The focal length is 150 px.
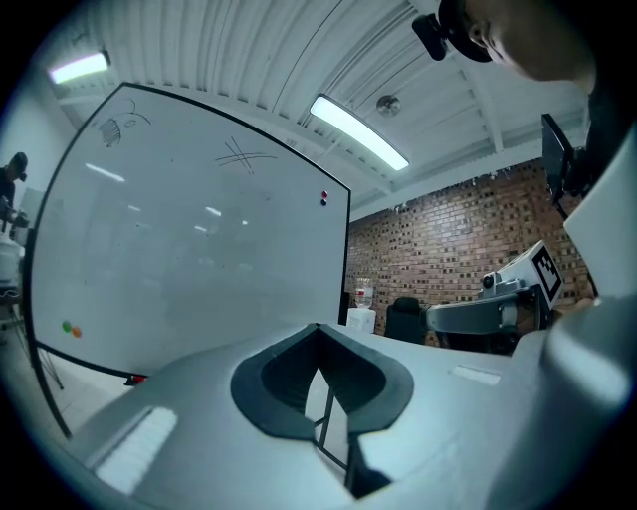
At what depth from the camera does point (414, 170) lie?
1.89 meters

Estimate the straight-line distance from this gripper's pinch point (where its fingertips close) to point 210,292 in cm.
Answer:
40.2

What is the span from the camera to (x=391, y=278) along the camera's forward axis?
202.2cm

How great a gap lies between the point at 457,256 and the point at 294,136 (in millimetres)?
2298

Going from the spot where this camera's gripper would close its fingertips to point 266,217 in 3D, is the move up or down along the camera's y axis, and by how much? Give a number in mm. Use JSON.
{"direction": "up", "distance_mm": 173}

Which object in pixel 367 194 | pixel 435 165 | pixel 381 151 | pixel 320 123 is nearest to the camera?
pixel 381 151

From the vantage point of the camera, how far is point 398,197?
2145 mm

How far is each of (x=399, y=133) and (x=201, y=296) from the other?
2.23m

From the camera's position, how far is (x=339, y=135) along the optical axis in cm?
157.8

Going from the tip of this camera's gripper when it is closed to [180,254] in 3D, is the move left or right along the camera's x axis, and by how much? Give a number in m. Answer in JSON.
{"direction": "left", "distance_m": 0.371}

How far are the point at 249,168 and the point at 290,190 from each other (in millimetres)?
172

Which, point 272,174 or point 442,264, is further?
point 442,264

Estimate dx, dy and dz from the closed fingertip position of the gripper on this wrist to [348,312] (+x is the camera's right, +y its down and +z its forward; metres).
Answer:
(0.436, 0.818, 1.978)

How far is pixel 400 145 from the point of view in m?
1.54

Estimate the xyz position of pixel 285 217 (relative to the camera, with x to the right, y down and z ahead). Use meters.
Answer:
(-0.122, -0.129, 0.538)

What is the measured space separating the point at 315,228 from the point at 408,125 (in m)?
1.77

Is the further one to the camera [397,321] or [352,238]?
[352,238]

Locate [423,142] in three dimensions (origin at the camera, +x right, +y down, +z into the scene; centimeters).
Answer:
(129.7, -135.6, 138.8)

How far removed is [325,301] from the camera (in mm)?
643

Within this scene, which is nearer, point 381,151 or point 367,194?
point 381,151

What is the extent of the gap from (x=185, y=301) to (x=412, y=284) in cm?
213.9

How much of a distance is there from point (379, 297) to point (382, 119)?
231.4cm

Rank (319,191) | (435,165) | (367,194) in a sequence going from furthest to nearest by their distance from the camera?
(367,194)
(435,165)
(319,191)

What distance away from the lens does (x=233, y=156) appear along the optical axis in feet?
1.36

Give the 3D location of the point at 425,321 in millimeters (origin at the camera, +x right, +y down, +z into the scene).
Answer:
(106, 68, 123)

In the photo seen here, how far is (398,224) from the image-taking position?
2.09 metres

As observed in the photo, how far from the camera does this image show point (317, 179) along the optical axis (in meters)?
0.66
